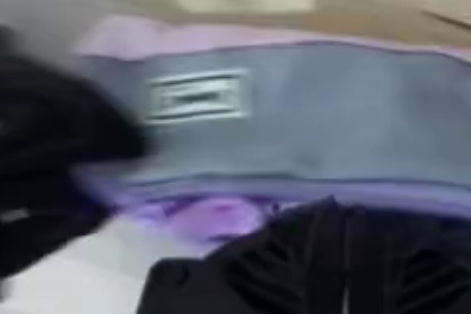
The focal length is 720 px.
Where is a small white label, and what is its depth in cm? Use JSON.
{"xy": [201, 97], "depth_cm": 27.8}
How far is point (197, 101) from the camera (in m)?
0.28
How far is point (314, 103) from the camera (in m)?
0.27
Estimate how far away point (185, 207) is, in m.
0.24
